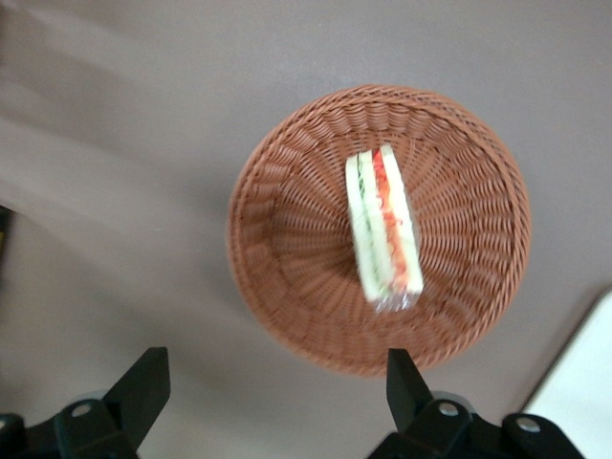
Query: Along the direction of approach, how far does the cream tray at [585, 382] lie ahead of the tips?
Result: about 24.3 centimeters
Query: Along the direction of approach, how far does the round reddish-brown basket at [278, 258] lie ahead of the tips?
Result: about 25.3 centimeters
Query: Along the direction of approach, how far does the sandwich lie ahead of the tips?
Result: about 15.7 centimeters
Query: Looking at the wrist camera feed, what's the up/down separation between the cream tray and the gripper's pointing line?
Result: down 16.4 centimeters
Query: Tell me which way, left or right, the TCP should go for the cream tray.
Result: right
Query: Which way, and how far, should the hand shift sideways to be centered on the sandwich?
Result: right 7.6 centimeters
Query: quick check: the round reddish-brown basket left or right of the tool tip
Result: left
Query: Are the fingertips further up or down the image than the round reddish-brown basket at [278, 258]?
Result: down
